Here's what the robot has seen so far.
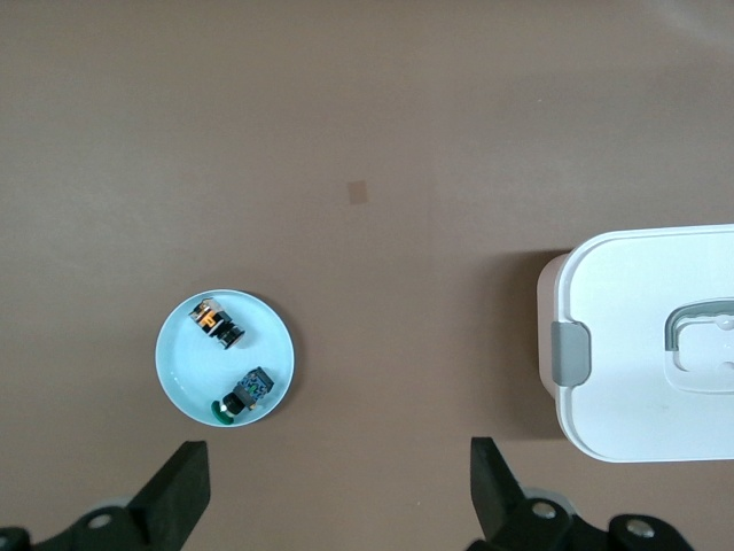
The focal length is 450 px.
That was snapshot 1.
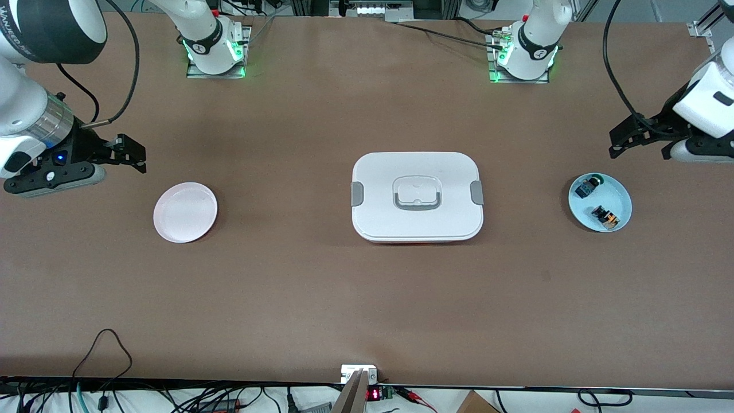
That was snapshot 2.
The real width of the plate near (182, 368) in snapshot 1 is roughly 189mm.
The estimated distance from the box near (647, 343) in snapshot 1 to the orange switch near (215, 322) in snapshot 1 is 493mm.
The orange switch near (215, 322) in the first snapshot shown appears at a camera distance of 570mm.
